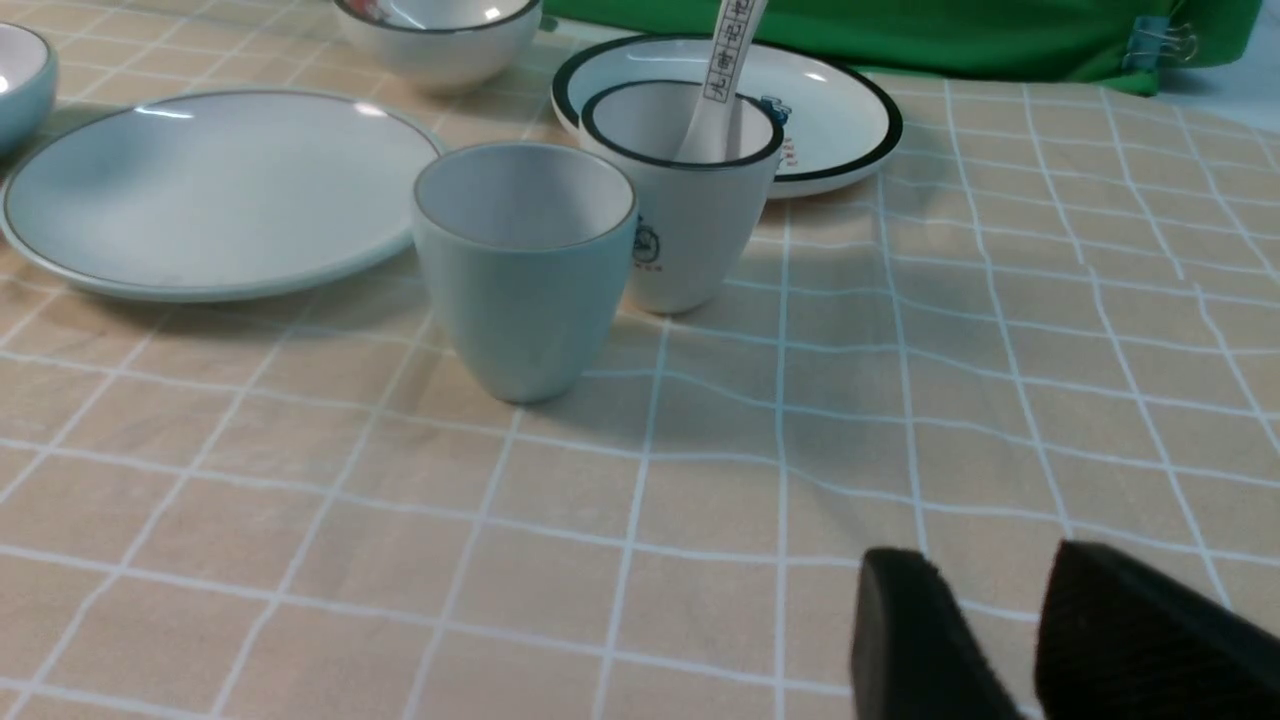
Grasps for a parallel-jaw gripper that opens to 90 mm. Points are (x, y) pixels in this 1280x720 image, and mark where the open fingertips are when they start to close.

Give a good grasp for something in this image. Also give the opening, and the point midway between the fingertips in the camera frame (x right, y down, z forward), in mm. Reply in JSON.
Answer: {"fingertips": [[393, 260], [655, 265]], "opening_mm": 90, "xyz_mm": [-46, -40, 316]}

